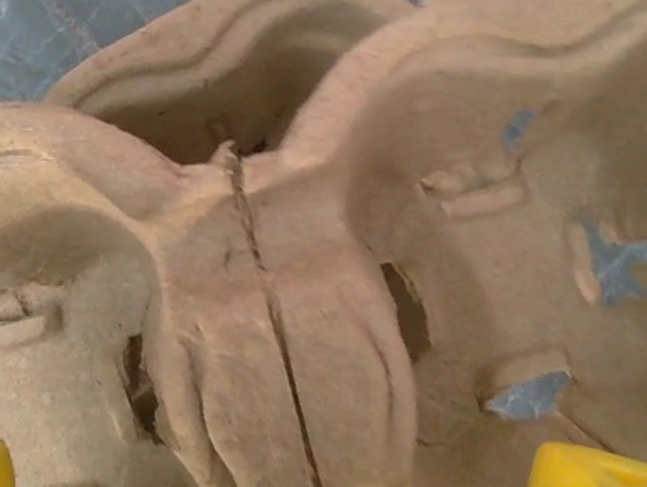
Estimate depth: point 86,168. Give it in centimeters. 9.1 centimeters
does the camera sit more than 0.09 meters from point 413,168 Yes
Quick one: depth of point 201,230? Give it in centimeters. 9.4 centimeters
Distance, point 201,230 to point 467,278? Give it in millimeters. 70 millimeters
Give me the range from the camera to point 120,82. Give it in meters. 0.137 meters
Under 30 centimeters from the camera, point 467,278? Yes
